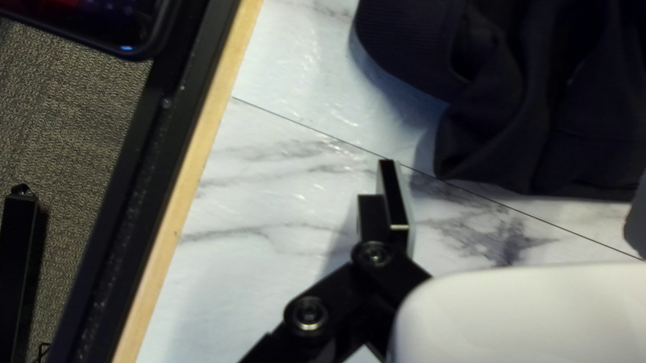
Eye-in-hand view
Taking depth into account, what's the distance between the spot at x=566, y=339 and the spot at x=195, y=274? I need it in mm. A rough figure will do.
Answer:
Roughly 135 mm
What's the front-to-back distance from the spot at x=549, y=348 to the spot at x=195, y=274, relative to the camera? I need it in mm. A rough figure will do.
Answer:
Roughly 105 mm
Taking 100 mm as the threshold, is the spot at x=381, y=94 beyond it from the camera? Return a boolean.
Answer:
True
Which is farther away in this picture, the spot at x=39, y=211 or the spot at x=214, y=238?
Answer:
The spot at x=39, y=211
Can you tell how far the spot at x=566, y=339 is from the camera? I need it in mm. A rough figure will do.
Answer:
Roughly 64 mm
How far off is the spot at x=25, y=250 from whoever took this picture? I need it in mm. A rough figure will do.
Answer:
Roughly 872 mm
